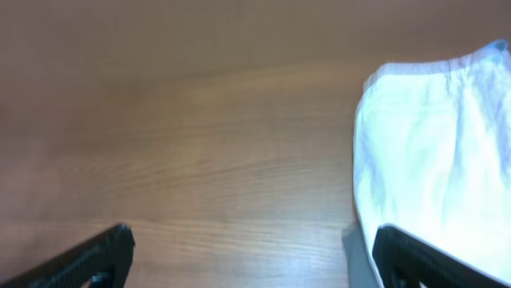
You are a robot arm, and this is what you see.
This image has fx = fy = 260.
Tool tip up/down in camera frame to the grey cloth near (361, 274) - down
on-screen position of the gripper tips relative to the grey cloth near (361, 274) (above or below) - above
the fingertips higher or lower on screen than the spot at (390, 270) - higher
